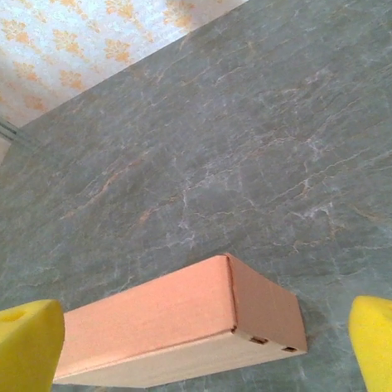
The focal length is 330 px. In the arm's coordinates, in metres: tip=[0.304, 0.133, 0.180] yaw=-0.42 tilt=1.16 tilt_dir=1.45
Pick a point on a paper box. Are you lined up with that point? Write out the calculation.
Paper box: pixel (184, 325)
Where the gripper would land if lowered vertically: (349, 369)
Gap right in the image ≈ -0.054 m
Gap up in the image ≈ 0.014 m
Image right, in the arm's axes = (cos(yaw), sin(yaw)) = (cos(-0.42), sin(-0.42)) = (0.913, -0.408)
Image up, in the arm's axes = (-sin(yaw), cos(yaw)) = (0.408, 0.913)
Move = gap right × image right + gap up × image up = -0.054 × (0.913, -0.408) + 0.014 × (0.408, 0.913) = (-0.044, 0.035) m
Target = tip + move = (0.304, 0.133) + (-0.044, 0.035) = (0.260, 0.168) m
Distance to move = √((-0.044)² + 0.035²) = 0.056 m
Lined up (within 0.02 m)? 0.056 ≥ 0.02, so no
